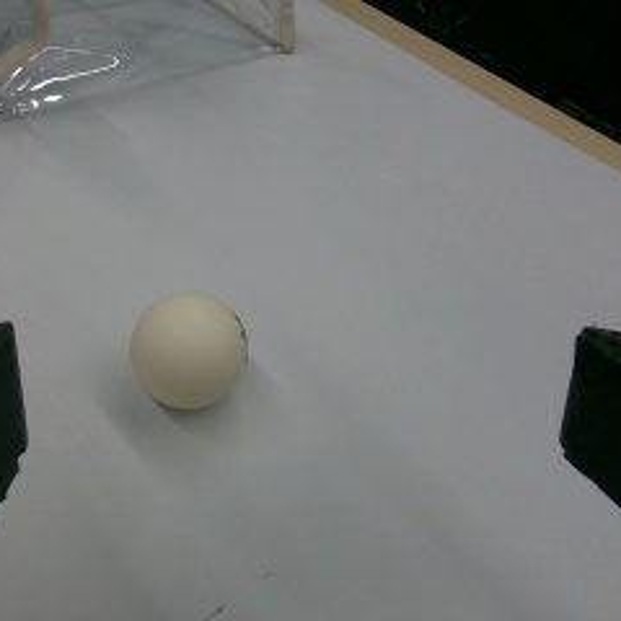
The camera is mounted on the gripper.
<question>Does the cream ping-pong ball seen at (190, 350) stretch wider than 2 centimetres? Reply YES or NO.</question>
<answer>YES</answer>
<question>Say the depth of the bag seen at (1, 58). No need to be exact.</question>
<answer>28 centimetres</answer>
